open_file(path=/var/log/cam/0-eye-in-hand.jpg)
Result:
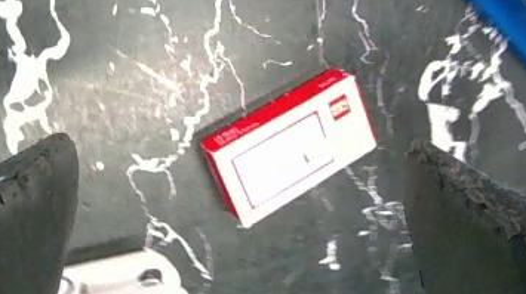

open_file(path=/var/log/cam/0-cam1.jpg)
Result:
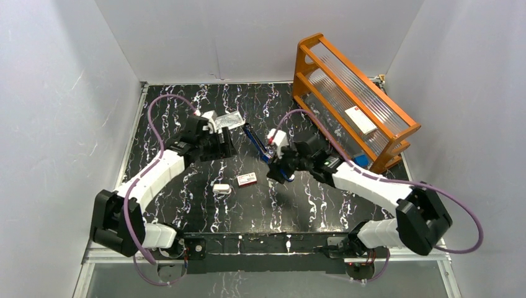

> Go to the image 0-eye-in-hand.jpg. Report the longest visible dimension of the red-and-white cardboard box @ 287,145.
7.2 cm.
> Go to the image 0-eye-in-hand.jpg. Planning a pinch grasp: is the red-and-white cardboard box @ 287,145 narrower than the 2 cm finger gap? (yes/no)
No.
